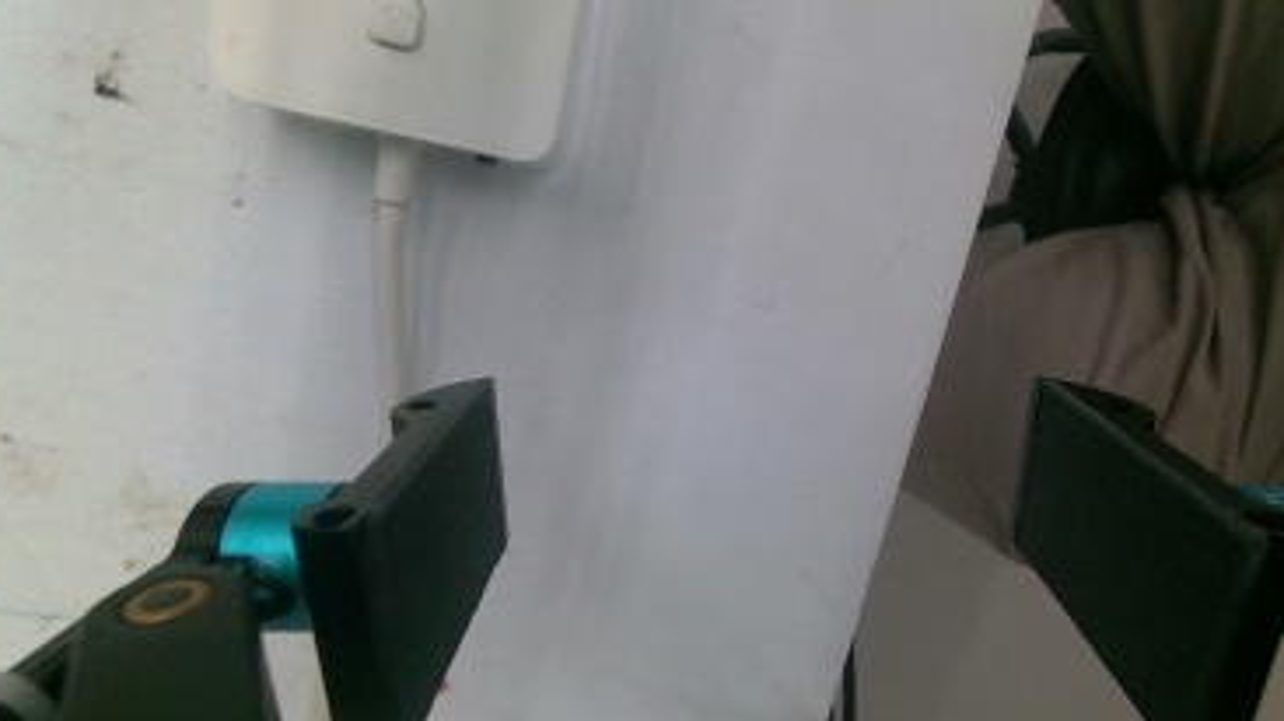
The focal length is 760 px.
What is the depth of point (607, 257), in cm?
23.5
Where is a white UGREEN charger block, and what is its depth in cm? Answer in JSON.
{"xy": [439, 71], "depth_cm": 19.0}
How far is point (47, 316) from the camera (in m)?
0.224
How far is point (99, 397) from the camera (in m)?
0.231
